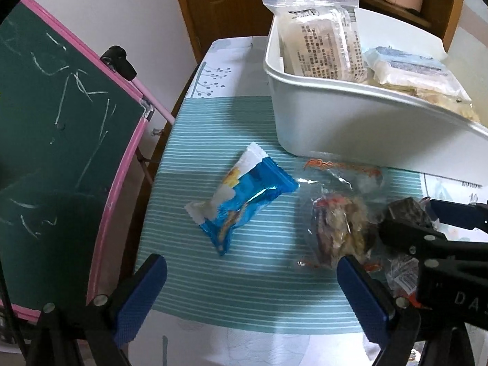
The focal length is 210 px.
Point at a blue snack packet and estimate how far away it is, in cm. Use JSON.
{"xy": [239, 198], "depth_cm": 14.3}
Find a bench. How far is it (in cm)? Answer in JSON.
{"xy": [250, 284], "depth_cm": 14.3}
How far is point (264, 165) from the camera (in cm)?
15.9
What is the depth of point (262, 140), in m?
0.194
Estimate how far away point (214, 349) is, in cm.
12.4
